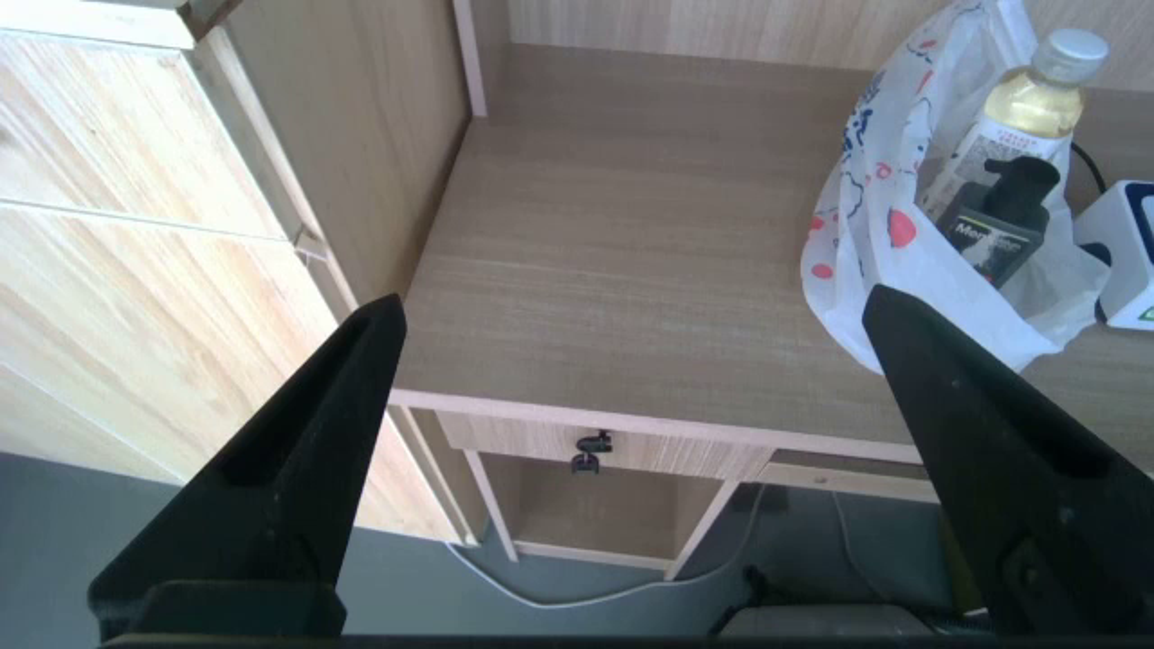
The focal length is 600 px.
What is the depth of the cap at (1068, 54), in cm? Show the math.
Actual span ≈ 3.8 cm
Opposite edges: (1046, 39), (1095, 72)
Span in the image = √((1095 − 1046)² + (72 − 39)²) = 59 px
Depth = focal length × actual span / span in the image = 600 × 3.8 / 59 = 38.6 cm
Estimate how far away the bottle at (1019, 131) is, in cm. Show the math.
Actual span ≈ 5.9 cm
Opposite edges: (985, 105), (1052, 157)
Span in the image = √((1052 − 985)² + (157 − 105)²) = 85 px
Depth = focal length × actual span / span in the image = 600 × 5.9 / 85 = 41.6 cm
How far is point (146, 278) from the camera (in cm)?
44.1
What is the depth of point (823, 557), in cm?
103.0
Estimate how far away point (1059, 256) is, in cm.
47.1
